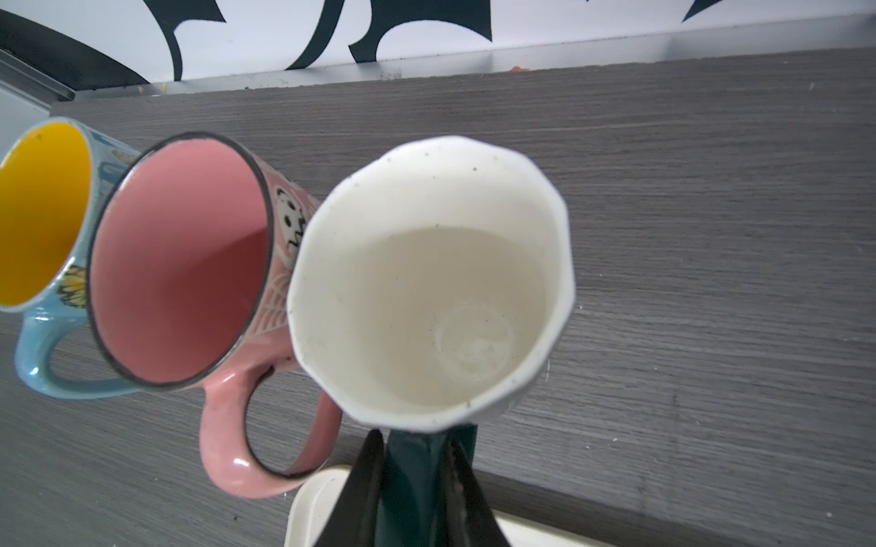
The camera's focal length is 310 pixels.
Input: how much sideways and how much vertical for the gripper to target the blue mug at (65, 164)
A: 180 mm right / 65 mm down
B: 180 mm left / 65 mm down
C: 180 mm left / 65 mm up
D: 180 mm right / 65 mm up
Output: C
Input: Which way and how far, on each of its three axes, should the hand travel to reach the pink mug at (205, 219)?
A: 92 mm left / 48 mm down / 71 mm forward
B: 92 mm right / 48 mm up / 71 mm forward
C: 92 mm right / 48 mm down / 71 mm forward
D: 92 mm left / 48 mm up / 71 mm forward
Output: D
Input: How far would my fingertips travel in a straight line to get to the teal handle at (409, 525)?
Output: 22 mm.
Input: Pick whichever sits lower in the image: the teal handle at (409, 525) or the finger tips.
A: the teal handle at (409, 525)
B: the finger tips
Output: A
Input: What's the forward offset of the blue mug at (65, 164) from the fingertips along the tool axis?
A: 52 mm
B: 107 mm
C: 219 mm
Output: B
